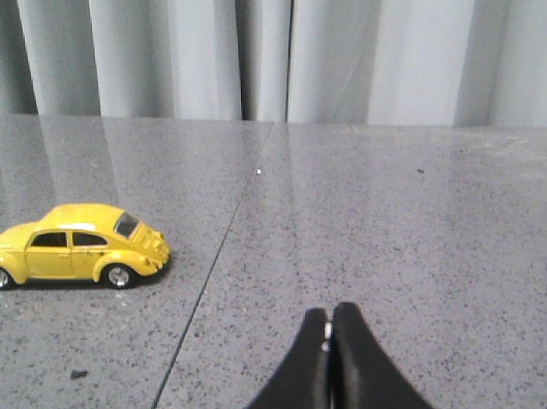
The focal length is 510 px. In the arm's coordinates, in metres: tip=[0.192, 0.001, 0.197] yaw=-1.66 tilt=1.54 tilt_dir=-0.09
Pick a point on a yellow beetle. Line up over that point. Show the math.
Yellow beetle: at (95, 242)
Spot straight below the gripper: below the picture
Offset right in the picture ≈ -0.141 m
Offset up in the picture ≈ 0.171 m
Picture right, in the arm's axes = (cos(yaw), sin(yaw)) = (cos(-1.66), sin(-1.66)) = (-0.089, -0.996)
Picture up, in the arm's axes = (-sin(yaw), cos(yaw)) = (0.996, -0.089)
Move = offset right · picture right + offset up · picture up = -0.141 · (-0.089, -0.996) + 0.171 · (0.996, -0.089) = (0.183, 0.125) m
Target = tip + move = (0.192, 0.001) + (0.183, 0.125) = (0.375, 0.126) m
Distance to move = √(0.183² + 0.125²) = 0.222 m
Lined up before the move (within 0.02 m)? 0.222 ≥ 0.02, so no
